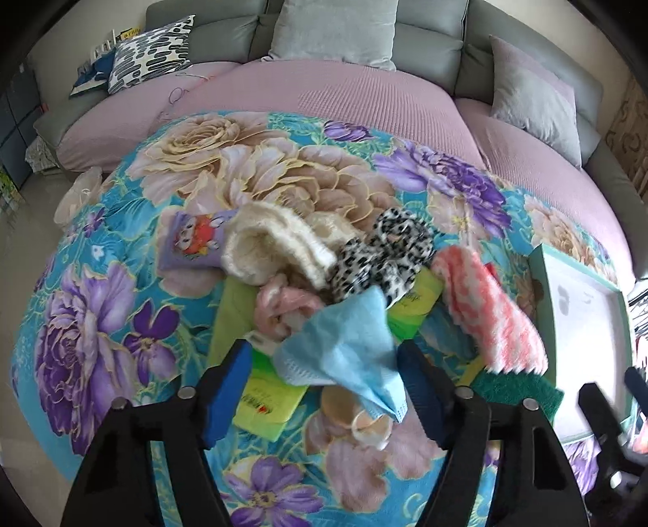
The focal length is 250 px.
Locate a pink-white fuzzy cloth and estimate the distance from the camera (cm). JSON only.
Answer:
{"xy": [490, 316], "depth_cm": 13.1}

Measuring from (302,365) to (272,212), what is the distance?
7.9 centimetres

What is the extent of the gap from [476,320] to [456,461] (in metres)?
0.128

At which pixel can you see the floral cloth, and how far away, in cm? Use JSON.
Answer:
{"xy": [122, 308], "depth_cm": 18.1}

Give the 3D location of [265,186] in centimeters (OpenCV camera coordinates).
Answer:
(-6.2, -10.1, 25.2)

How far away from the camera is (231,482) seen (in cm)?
12.8

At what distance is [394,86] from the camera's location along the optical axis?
445 millimetres

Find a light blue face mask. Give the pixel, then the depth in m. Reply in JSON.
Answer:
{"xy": [348, 357], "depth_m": 0.100}

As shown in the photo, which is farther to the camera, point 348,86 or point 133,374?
point 348,86

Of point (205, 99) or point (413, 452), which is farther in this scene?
point (205, 99)

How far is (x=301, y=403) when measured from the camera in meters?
0.165

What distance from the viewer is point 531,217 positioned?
0.274 metres

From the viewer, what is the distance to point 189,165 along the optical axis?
26.3cm

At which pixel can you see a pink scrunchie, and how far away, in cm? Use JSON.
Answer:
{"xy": [284, 308], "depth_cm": 15.8}

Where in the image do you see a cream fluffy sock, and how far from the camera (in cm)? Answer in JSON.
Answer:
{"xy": [263, 251], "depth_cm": 15.0}

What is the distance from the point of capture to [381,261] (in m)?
0.161

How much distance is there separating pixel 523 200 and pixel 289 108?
0.429 meters

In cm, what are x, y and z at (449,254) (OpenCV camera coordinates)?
(10.9, -2.1, 19.4)

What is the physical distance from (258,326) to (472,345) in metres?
0.181

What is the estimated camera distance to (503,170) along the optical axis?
0.376 meters

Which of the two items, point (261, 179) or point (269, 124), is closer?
point (261, 179)

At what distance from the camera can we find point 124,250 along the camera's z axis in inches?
8.18
